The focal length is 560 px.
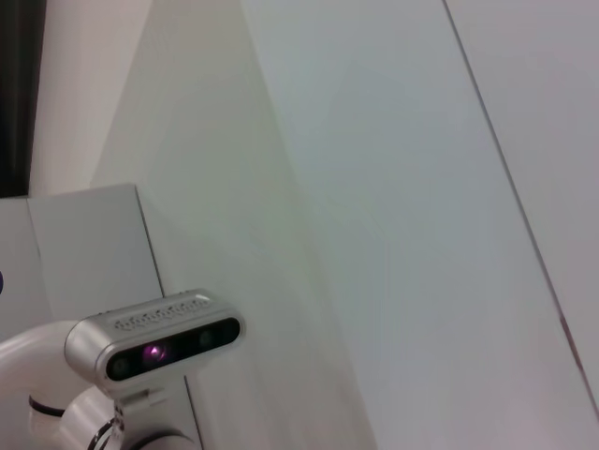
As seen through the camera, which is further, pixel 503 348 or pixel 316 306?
pixel 316 306

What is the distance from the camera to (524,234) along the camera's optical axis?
561 millimetres

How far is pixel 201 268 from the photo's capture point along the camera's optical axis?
1677 millimetres

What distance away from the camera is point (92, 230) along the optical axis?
2027 millimetres

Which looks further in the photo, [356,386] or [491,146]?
[356,386]

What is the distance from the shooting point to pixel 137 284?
2.036 m

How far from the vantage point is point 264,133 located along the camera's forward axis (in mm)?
1200

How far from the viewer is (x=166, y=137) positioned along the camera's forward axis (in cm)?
172.7

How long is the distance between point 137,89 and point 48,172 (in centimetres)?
213.5

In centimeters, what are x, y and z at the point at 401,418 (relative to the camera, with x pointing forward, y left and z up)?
(79.4, -13.3, -26.7)

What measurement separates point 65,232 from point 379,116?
1585mm

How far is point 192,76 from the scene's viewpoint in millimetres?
1473

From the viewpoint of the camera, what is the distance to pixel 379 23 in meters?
0.694

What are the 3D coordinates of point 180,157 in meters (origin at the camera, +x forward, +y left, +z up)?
(1.655, 0.366, 0.203)

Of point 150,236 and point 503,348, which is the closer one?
point 503,348

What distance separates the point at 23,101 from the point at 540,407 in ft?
12.940

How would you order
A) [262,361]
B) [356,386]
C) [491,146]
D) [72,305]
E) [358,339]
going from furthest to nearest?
[72,305] > [262,361] > [356,386] > [358,339] > [491,146]

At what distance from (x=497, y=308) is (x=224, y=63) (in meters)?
0.919

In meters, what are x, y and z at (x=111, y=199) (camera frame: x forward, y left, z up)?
(2.079, 0.707, 0.100)

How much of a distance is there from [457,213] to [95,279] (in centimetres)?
164.3

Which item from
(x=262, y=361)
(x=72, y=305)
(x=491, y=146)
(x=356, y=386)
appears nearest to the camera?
(x=491, y=146)

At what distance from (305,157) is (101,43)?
5.217 feet

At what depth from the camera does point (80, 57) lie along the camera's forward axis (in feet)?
8.113
